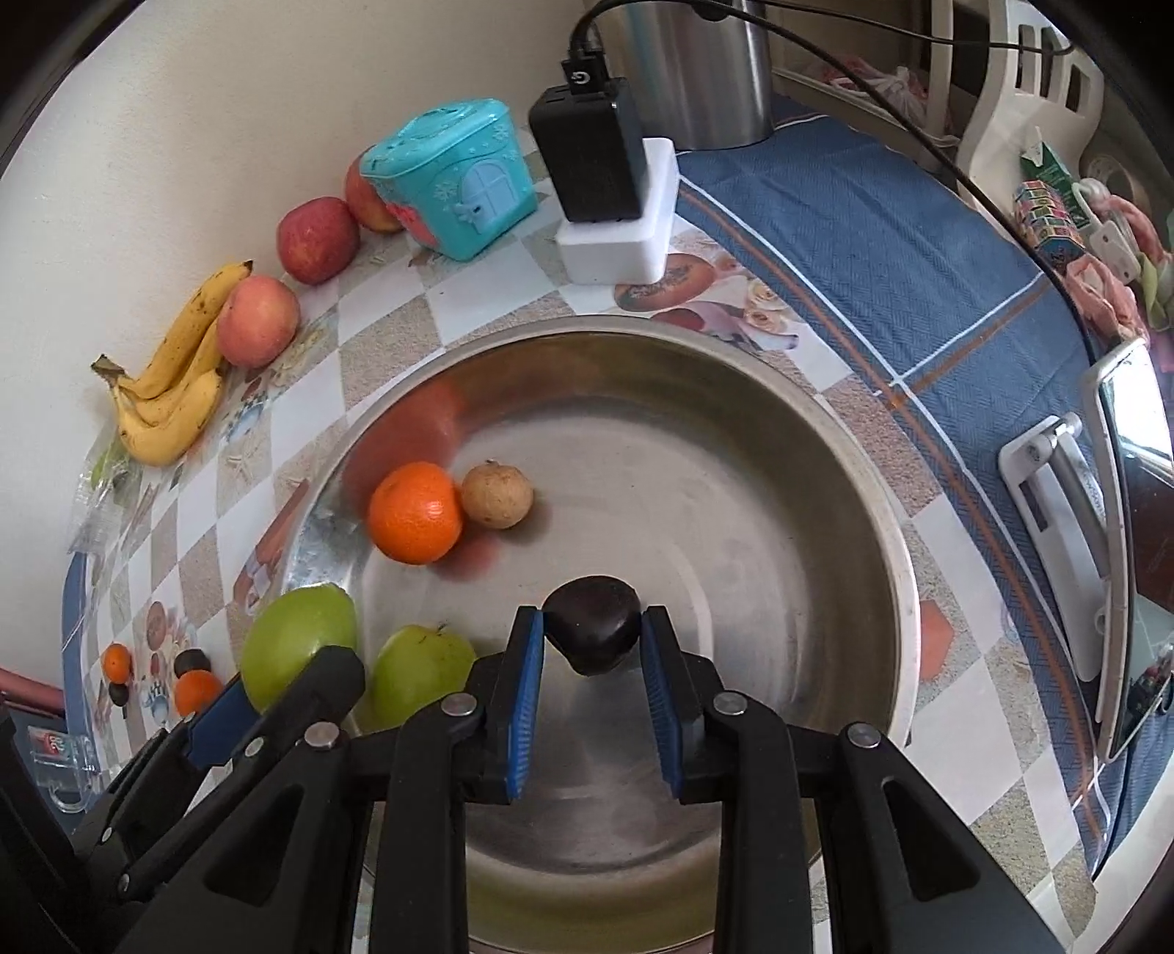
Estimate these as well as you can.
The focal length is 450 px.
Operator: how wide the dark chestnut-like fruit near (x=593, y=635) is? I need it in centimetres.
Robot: ~2.7cm
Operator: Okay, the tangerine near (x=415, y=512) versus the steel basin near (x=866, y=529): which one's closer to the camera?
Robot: the steel basin
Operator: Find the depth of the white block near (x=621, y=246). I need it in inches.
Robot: ~7.2in
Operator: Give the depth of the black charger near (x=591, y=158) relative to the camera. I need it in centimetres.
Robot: ~14.7cm
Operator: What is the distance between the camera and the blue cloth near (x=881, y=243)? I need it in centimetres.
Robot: ~17.8cm
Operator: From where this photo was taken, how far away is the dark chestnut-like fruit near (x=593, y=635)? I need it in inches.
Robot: ~4.6in
